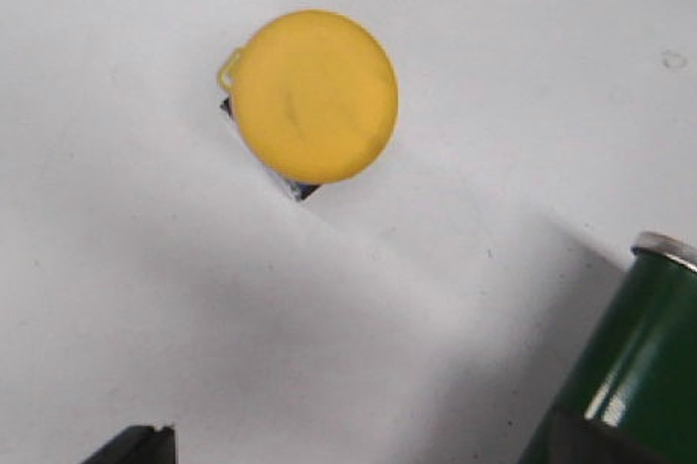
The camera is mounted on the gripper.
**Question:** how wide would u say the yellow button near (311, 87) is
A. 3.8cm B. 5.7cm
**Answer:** A

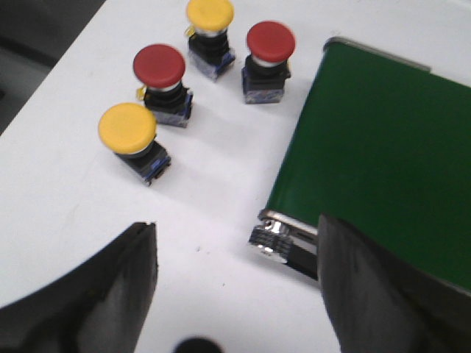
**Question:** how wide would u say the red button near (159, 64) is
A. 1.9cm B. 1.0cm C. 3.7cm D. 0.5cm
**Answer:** C

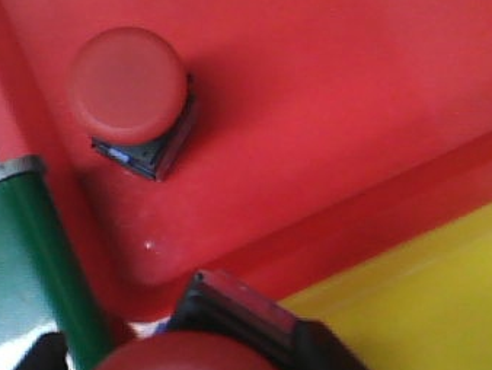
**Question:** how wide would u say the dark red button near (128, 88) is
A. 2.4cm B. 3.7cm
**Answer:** B

